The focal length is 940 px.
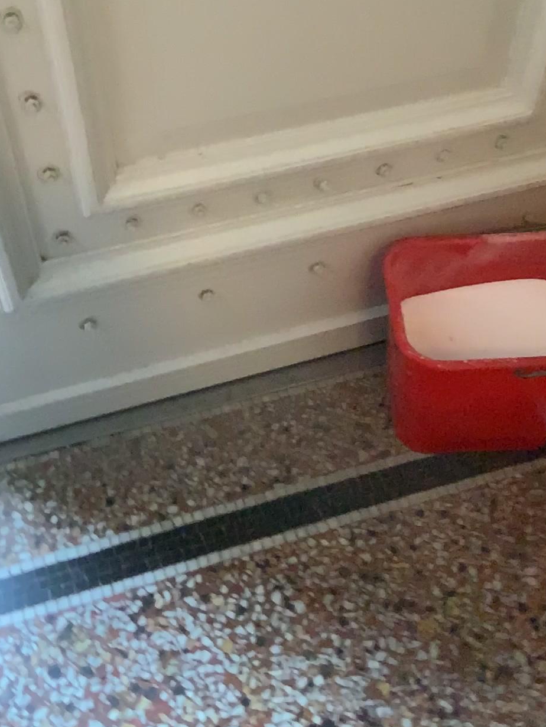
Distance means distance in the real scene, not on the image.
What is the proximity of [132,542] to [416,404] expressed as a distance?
450 millimetres

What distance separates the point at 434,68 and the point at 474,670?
782 millimetres

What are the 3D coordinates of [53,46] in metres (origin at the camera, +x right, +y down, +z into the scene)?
(-0.23, -0.33, 0.97)

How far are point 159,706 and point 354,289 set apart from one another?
660mm

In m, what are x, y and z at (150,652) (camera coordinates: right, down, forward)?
(-0.16, 0.38, 1.28)

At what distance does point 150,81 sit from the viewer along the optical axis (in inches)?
42.1

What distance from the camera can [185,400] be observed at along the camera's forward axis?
1.51 metres

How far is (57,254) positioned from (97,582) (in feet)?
1.51

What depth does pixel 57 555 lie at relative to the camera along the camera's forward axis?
1.35 metres

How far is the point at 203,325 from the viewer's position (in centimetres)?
143

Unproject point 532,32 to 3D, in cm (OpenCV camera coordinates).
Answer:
(33, -42, 117)

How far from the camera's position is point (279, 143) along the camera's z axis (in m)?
1.19

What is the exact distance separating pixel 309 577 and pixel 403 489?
0.65 feet

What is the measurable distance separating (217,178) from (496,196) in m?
0.46

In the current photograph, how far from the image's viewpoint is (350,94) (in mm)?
1185

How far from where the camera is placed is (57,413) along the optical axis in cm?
146

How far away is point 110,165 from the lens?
3.77ft

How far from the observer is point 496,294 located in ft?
4.68
